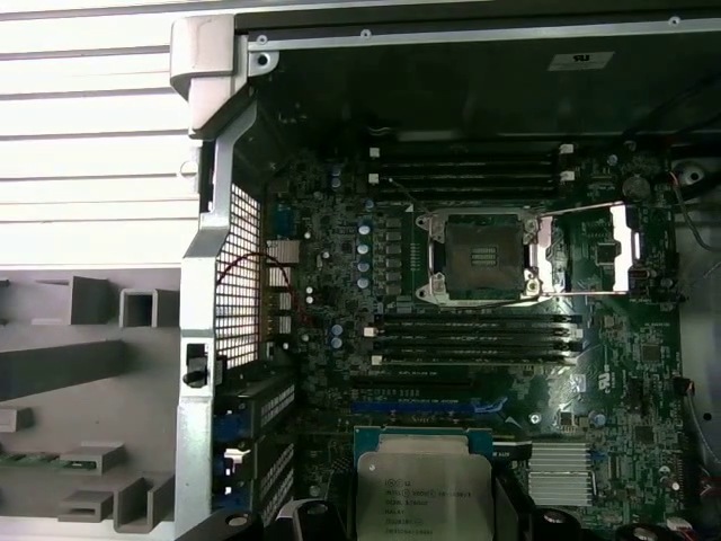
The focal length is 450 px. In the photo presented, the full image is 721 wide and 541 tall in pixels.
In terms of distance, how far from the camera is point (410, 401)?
334 mm

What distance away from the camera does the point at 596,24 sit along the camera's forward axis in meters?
0.197

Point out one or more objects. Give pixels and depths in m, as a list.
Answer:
- green circuit board (474, 372): 0.333 m

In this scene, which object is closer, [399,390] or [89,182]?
[399,390]

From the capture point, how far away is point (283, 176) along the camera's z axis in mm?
330

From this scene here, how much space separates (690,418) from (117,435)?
1.452 feet

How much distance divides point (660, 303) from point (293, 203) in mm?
288

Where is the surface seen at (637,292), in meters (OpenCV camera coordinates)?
(0.204, 0.012, 0.327)

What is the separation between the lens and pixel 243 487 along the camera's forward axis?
23.4 centimetres

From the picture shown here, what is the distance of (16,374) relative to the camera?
0.264 m

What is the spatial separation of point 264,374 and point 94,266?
0.200m

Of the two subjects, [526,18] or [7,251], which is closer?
[526,18]

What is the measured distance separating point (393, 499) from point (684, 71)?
26.2cm

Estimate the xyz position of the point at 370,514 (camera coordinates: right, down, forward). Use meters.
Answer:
(0.003, 0.071, 0.133)

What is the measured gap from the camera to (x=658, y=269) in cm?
32.8

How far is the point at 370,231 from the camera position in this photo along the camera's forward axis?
345mm

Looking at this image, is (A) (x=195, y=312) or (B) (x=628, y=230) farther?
(B) (x=628, y=230)

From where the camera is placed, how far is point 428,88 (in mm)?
258
